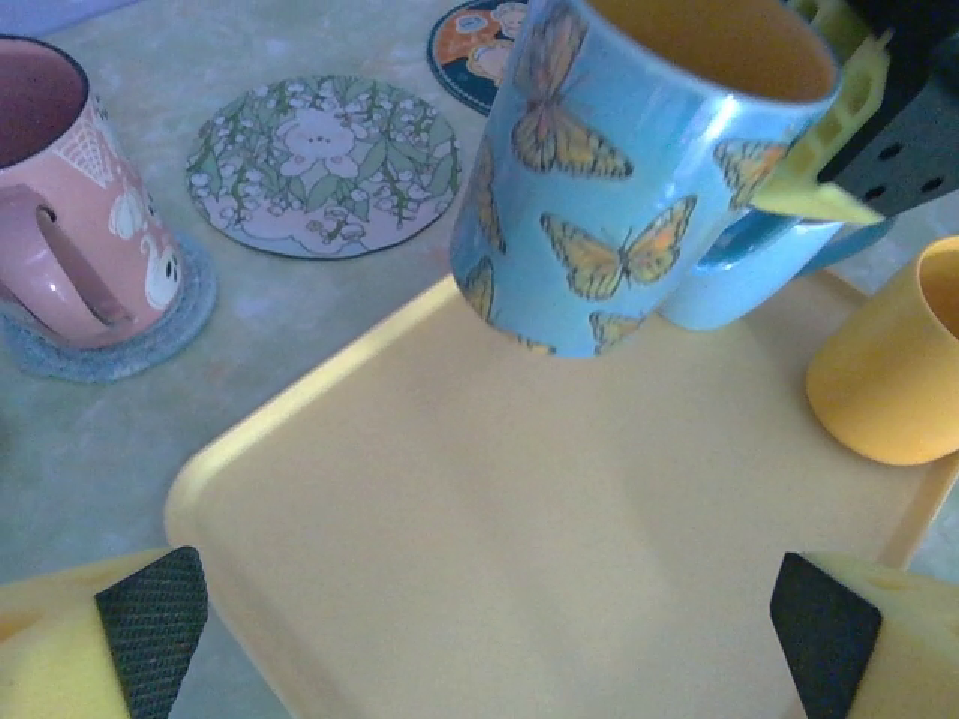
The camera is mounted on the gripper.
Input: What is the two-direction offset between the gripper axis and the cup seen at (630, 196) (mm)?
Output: Right by 37 mm, up by 34 mm.
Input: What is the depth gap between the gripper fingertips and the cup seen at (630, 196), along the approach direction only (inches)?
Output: 3.6 in.
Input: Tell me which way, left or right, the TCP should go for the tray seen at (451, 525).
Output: Left.
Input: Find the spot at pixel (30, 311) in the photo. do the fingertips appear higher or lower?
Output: Lower.
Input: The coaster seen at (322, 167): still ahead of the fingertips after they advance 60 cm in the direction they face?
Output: No.
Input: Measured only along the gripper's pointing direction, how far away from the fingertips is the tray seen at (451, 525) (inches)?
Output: 5.3 in.
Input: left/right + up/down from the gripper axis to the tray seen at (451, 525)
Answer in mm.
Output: Left by 17 mm, down by 131 mm.
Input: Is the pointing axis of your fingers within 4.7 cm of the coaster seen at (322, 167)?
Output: No.
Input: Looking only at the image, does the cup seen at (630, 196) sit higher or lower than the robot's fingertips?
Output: Higher.
